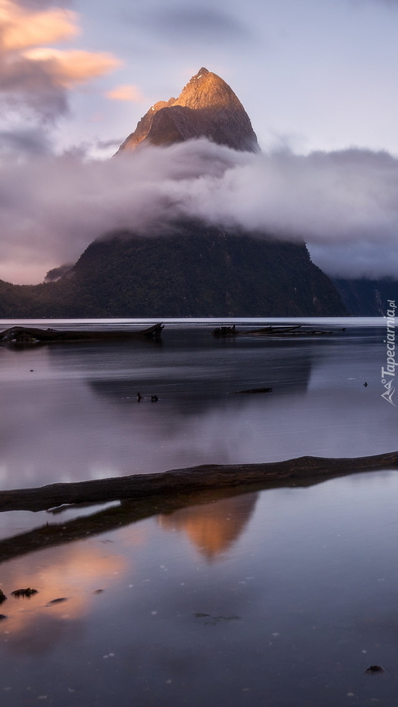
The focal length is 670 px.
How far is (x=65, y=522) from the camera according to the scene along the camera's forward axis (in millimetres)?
9258

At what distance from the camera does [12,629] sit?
600 centimetres

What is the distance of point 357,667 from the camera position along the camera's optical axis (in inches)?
212

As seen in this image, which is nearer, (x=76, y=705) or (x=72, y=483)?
(x=76, y=705)

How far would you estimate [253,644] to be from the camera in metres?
5.76

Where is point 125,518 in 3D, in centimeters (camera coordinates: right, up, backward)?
(-104, -232, -945)

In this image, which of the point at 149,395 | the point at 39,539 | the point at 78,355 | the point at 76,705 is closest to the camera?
the point at 76,705

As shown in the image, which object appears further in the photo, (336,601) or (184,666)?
(336,601)

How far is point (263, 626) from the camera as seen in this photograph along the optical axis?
6.05m

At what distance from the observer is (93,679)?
17.3 ft

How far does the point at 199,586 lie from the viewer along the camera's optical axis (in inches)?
272

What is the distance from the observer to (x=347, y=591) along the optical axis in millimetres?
6805

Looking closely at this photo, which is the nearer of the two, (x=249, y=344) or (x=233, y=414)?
(x=233, y=414)

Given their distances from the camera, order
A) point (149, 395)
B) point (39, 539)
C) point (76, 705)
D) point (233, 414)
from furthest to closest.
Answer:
point (149, 395), point (233, 414), point (39, 539), point (76, 705)

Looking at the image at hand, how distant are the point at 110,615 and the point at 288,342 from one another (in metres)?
64.1

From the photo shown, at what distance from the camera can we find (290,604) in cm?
651

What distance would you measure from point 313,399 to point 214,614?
1782 cm

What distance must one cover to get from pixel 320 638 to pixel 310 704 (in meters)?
0.97

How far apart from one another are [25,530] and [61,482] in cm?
289

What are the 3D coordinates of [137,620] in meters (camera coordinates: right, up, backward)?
(-0.57, -2.45, -6.17)

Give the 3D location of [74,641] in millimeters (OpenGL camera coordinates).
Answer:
(-1071, -2489, -5793)

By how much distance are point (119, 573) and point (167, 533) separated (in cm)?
146

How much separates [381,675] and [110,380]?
2714cm
